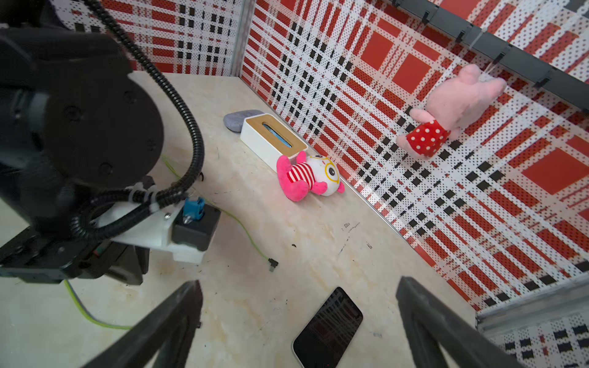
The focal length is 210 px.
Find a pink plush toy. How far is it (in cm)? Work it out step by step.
Position in the image: (461, 98)
Edges: (432, 91), (464, 127)
Size in pixels = √((464 − 432)² + (127 − 91)²) = 48 px
Real size ≈ 10.2 cm
Depth = focal length × real size ÷ size in pixels = 210 × 10.2 ÷ 48 = 44.6 cm
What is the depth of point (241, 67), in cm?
93.3
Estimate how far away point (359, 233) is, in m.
0.568
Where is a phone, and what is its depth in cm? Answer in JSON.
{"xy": [320, 345], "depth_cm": 34.0}
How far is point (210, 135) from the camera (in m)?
0.582
